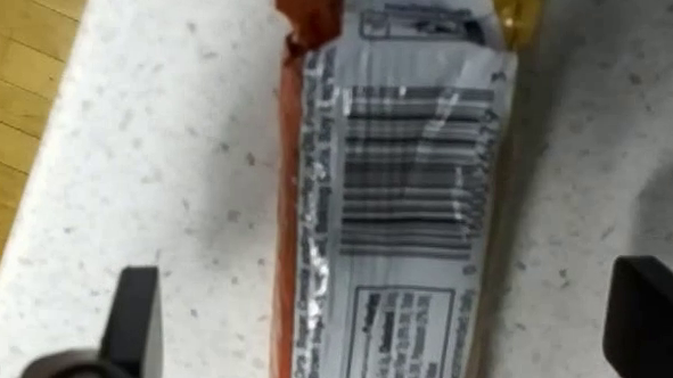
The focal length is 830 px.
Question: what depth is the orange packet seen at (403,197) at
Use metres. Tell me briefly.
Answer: Looking through the camera, the orange packet seen at (403,197) is about 0.148 metres away.

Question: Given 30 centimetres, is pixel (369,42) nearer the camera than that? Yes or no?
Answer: Yes

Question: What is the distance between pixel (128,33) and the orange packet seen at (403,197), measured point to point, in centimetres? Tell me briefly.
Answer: Measured point to point, pixel (128,33) and the orange packet seen at (403,197) are 6.4 centimetres apart.

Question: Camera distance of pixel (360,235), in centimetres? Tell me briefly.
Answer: Looking through the camera, pixel (360,235) is about 15.1 centimetres away.

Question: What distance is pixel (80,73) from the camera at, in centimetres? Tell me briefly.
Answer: Relative to the camera, pixel (80,73) sits at a depth of 16.5 centimetres.

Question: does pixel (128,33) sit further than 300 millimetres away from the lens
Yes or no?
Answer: No

